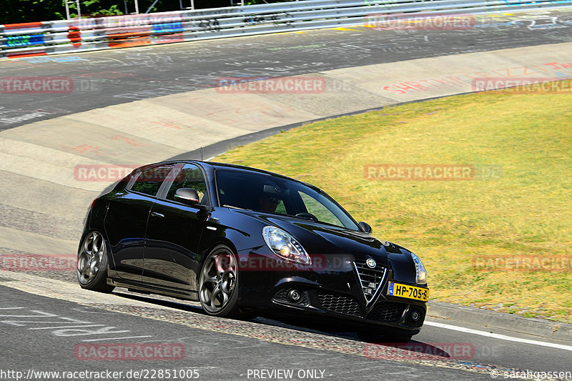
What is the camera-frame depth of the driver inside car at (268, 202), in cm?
1522.7
